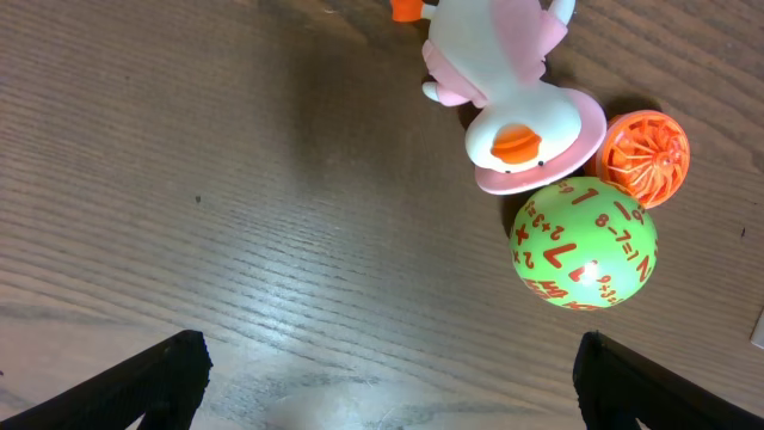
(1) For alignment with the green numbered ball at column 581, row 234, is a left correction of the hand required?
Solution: no
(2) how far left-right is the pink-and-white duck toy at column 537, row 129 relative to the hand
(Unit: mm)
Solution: 67mm to the right
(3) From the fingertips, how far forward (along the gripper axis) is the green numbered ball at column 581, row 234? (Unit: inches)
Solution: 2.9in
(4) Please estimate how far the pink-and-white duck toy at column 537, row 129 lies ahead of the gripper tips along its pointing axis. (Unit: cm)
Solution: 9.5cm
